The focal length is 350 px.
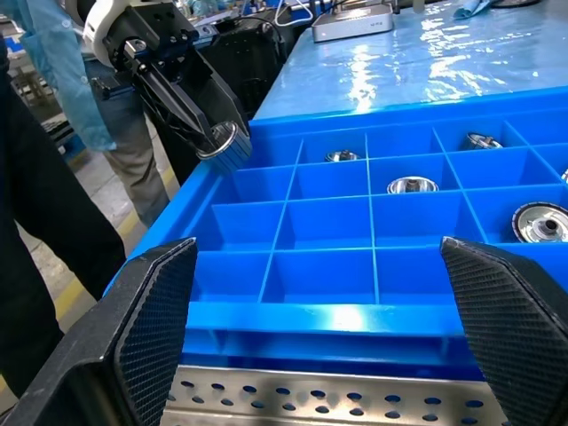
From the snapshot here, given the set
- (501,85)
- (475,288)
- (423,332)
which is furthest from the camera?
(501,85)

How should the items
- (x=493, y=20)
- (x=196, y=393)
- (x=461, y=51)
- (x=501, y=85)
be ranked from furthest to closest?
(x=493, y=20)
(x=461, y=51)
(x=501, y=85)
(x=196, y=393)

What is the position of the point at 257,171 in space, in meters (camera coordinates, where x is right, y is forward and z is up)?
(-0.017, 0.290, 0.034)

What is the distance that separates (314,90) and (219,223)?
441mm

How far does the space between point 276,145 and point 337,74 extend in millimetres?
427

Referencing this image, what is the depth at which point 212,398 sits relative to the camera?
0.552 ft

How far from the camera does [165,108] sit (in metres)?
0.22

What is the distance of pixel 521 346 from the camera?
0.07 meters

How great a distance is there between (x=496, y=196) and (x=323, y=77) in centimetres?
53.6

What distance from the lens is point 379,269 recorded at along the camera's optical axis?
0.639 feet

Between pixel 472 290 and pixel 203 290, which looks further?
pixel 203 290

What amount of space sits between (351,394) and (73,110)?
118.0 centimetres

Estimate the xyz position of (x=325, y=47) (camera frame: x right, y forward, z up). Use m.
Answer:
(0.125, 0.923, 0.437)

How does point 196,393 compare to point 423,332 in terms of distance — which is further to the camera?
point 196,393

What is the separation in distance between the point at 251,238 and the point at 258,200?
49mm

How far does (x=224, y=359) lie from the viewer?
15.8cm

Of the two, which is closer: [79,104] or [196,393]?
[196,393]

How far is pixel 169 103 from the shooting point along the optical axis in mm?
216

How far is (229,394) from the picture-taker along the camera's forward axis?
0.532ft

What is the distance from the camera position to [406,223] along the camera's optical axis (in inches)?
9.29

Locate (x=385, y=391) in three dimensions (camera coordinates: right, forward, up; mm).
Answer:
(43, 140, -72)

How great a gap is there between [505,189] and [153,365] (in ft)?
0.73

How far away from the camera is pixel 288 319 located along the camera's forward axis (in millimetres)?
143
